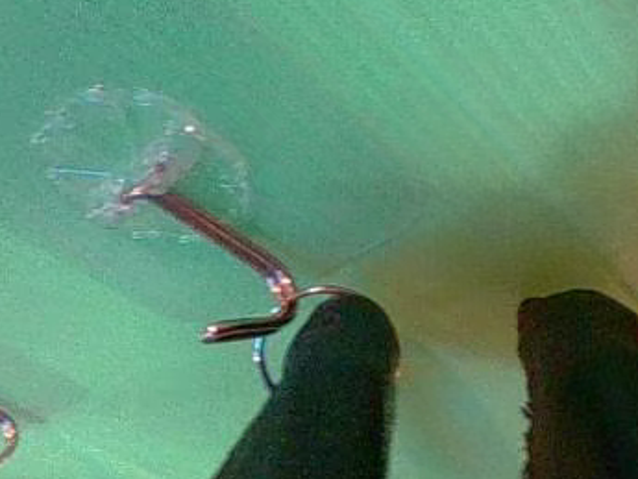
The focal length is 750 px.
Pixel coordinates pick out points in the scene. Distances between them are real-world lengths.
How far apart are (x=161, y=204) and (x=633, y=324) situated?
63 millimetres

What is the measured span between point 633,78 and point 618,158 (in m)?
0.011

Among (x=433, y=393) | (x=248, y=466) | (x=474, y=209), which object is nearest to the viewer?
(x=248, y=466)

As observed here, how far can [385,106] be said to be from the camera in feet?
0.277

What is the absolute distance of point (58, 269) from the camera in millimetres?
120

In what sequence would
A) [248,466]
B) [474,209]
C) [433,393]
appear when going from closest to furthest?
[248,466], [474,209], [433,393]

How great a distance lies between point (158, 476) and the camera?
18.7 centimetres

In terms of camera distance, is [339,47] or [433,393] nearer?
[339,47]

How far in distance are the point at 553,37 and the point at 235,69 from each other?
3.5cm

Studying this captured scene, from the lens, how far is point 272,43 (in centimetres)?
8.1

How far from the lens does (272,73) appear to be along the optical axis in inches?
3.31

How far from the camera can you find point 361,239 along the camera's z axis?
100 millimetres

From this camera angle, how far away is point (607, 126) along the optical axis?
7.9 centimetres

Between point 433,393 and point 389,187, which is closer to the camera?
point 389,187

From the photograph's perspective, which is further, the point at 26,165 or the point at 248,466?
the point at 26,165

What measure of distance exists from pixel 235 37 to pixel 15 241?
54mm

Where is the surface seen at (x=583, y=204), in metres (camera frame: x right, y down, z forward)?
(0.032, -0.004, 0.088)

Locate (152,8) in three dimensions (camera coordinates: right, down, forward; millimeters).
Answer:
(-17, -24, 81)

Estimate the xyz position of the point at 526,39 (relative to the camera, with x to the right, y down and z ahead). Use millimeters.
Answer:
(21, -20, 74)

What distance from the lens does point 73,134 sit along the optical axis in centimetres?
9.7

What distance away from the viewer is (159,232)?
10.7 cm

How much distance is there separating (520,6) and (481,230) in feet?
0.104
